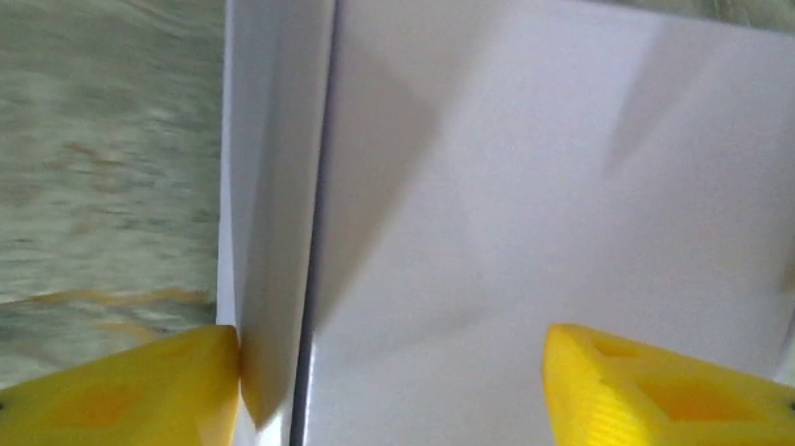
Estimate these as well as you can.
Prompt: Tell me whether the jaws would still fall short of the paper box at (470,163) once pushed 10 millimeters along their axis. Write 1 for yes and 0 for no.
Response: 1

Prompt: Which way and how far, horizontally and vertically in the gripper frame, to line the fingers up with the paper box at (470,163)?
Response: 15 millimeters to the right, 28 millimeters up

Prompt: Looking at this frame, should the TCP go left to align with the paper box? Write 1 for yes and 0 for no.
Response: 0

